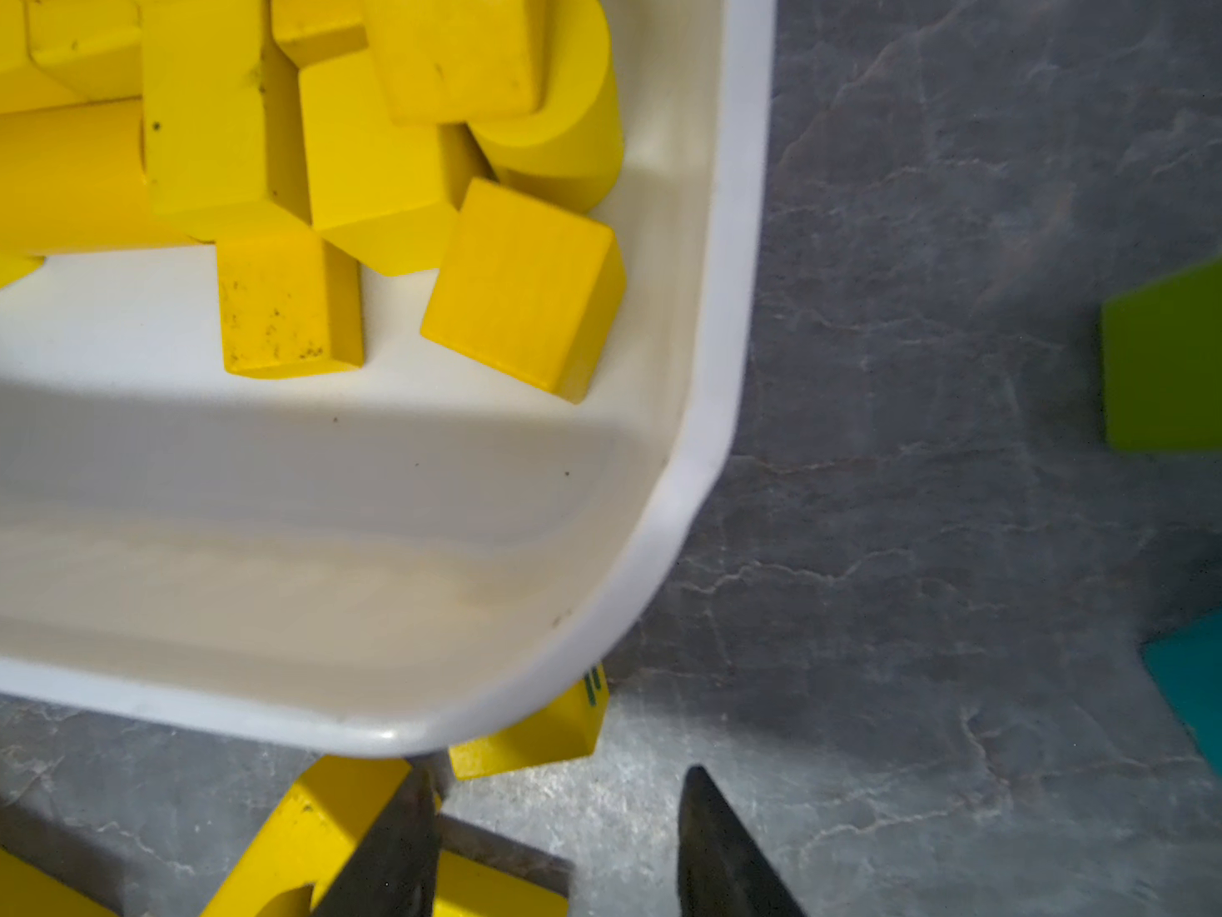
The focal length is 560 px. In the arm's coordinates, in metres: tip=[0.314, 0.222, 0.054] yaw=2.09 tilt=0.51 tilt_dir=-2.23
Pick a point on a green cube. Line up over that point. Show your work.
Green cube: pixel (1188, 380)
Spot straight below the gripper: (568, 765)
Error right in the image ~ 0.103 m
Error up in the image ~ 0.068 m
Image right, in the arm's axes = (cos(yaw), sin(yaw)) = (cos(2.09), sin(2.09)) = (-0.496, 0.868)
Image up, in the arm's axes = (-sin(yaw), cos(yaw)) = (-0.868, -0.496)
Move = error right * image right + error up * image up = 0.103 * (-0.496, 0.868) + 0.068 * (-0.868, -0.496) = (-0.110, 0.056) m
New position = tip + move = (0.314, 0.222) + (-0.110, 0.056) = (0.204, 0.278) m
Length of the move = sqrt((-0.110)**2 + 0.056**2) = 0.123 m
Lined up already (within 0.02 m)? 0.123 >= 0.02, so no
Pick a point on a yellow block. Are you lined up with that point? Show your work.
Yellow block: pixel (527, 293)
Spot straight below the gripper: (568, 765)
Error right in the image ~ -0.007 m
Error up in the image ~ 0.083 m
Image right, in the arm's axes = (cos(yaw), sin(yaw)) = (cos(2.09), sin(2.09)) = (-0.496, 0.868)
Image up, in the arm's axes = (-sin(yaw), cos(yaw)) = (-0.868, -0.496)
Move = error right * image right + error up * image up = -0.007 * (-0.496, 0.868) + 0.083 * (-0.868, -0.496) = (-0.069, -0.047) m
New position = tip + move = (0.314, 0.222) + (-0.069, -0.047) = (0.245, 0.175) m
Length of the move = sqrt((-0.069)**2 + (-0.047)**2) = 0.083 m
Lined up (within 0.02 m)? 0.083 >= 0.02, so no
